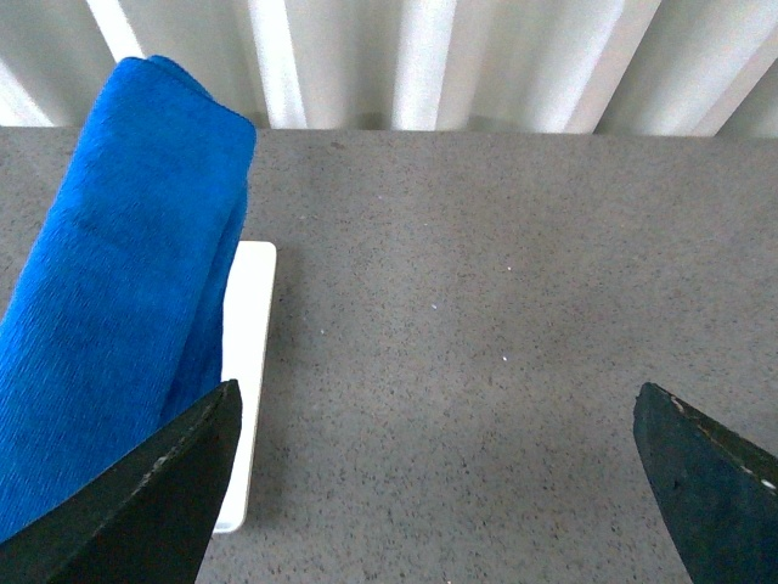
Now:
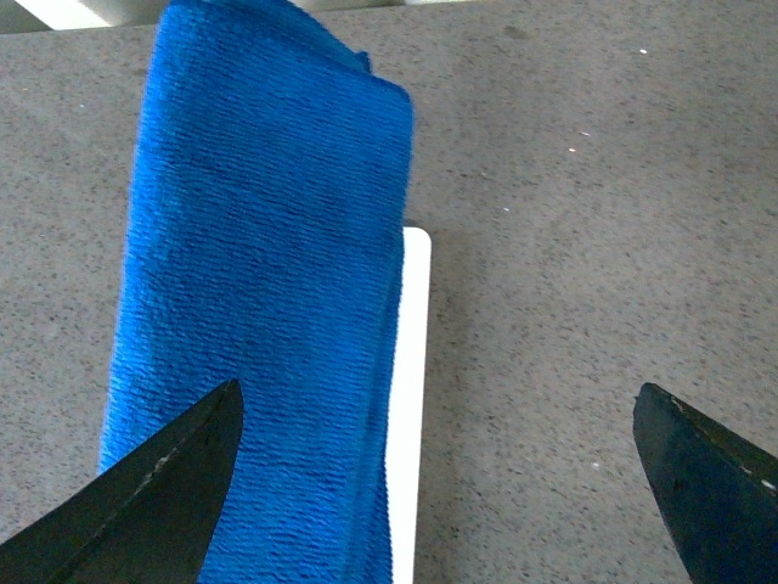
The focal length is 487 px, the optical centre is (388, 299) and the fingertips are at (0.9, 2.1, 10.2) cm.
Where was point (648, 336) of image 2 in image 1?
[423, 307]
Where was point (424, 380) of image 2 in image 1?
[267, 341]
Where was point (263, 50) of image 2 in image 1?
[171, 84]
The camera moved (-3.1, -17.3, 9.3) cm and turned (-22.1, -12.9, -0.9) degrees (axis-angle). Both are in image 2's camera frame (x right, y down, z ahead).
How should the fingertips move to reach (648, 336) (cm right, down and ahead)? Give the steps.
In image 1: (423, 307)
Lens distortion: small
Corrected for the turn = (423, 307) rotated by (22.1, 12.9, 0.9) degrees = (547, 107)
Disparity in y = 107 - 336 = -229 px
Pixels from centre = 107 - 299 = -192 px
Depth = (focal length · move down - pixels from centre · move ahead) / disparity = (487 · (-17.3) - (-192) · 9.3) / (-229) = (-8425.1 - (-1785.6)) / (-229) = -6639.5 / (-229) = 29.0 cm
Right of the camera = (x - centre x) · depth / focal length = (648 - 388) · 29.0 / 487 = 15.5 cm
Down from the camera = (y - centre y) · depth / focal length = (336 - 299) · 29.0 / 487 = 2.2 cm
Offset = (right, down, depth) - fingertips = (15.5, 2.2, 29.0) - (0.9, 2.1, 10.2) = (14.6, 0.1, 18.8) cm
Between the fingers? no
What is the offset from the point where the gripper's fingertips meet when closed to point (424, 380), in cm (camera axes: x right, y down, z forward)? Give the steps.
In image 1: (267, 341)
Lens distortion: small
Corrected for the turn = (267, 341) rotated by (22.1, 12.9, 0.9) degrees = (379, 148)
Disparity in y = 148 - 380 = -232 px
Pixels from centre = 148 - 299 = -151 px
Depth = (focal length · move down - pixels from centre · move ahead) / disparity = (487 · (-17.3) - (-151) · 9.3) / (-232) = (-8425.1 - (-1404.3)) / (-232) = -7020.8 / (-232) = 30.3 cm
Right of the camera = (x - centre x) · depth / focal length = (424 - 388) · 30.3 / 487 = 2.2 cm
Down from the camera = (y - centre y) · depth / focal length = (380 - 299) · 30.3 / 487 = 5.0 cm
Offset = (right, down, depth) - fingertips = (2.2, 5.0, 30.3) - (0.9, 2.1, 10.2) = (1.3, 2.9, 20.1) cm
Between the fingers? no
